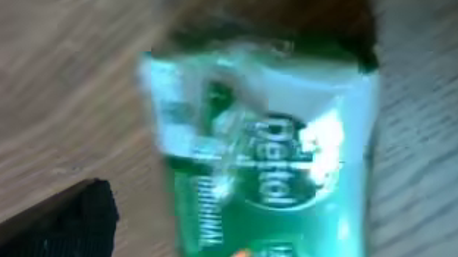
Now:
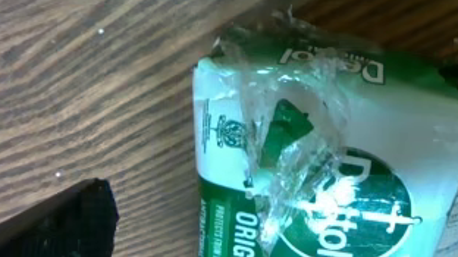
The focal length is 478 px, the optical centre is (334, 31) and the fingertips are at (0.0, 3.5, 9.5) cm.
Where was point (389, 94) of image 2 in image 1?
[296, 65]
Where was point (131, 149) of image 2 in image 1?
[114, 140]
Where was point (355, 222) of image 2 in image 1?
[290, 172]
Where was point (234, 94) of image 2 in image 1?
[173, 81]
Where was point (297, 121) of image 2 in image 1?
[223, 96]
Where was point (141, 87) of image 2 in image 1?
[113, 87]
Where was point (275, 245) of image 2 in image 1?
[232, 200]
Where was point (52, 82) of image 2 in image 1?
[38, 94]
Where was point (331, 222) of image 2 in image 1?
[269, 174]
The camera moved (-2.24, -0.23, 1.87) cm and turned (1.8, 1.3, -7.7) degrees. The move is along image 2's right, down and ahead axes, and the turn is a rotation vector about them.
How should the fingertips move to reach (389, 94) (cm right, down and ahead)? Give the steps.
In image 1: (296, 65)
Lens distortion: small
With the camera's turn undone = (296, 65) rotated by (-1.8, -1.3, 7.7) degrees = (280, 74)
Shift in x = 280 - 389 = -109 px
Pixels from centre = 280 - 334 = -54 px
Depth = (focal length * move right - pixels from centre * move ahead) / shift = (478 * (-2.24) - (-54) * 1.87) / (-109) = (-1070.72 - (-100.98)) / (-109) = -969.74 / (-109) = 8.9 cm
Right of the camera = (x - centre x) * depth / focal length = (389 - 334) * 8.9 / 478 = 1.0 cm
Down from the camera = (y - centre y) * depth / focal length = (94 - 31) * 8.9 / 478 = 1.2 cm
Offset = (right, down, depth) - fingertips = (1.0, 1.2, 8.9) - (0.0, 3.5, 9.5) = (1.0, -2.3, -0.6) cm
Would closing now pinch that exact spot? no
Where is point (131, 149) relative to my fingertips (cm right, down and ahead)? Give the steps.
In image 1: (114, 140)
Lens distortion: small
With the camera's turn undone = (114, 140) rotated by (-1.8, -1.3, 7.7) degrees = (85, 125)
Shift in x = 85 - 131 = -46 px
Pixels from centre = 85 - 334 = -249 px
Depth = (focal length * move right - pixels from centre * move ahead) / shift = (478 * (-2.24) - (-249) * 1.87) / (-46) = (-1070.72 - (-465.63)) / (-46) = -605.09 / (-46) = 13.2 cm
Right of the camera = (x - centre x) * depth / focal length = (131 - 334) * 13.2 / 478 = -5.6 cm
Down from the camera = (y - centre y) * depth / focal length = (149 - 31) * 13.2 / 478 = 3.3 cm
Offset = (right, down, depth) - fingertips = (-5.6, 3.3, 13.2) - (0.0, 3.5, 9.5) = (-5.6, -0.2, 3.7) cm
Would closing now pinch that exact spot? no
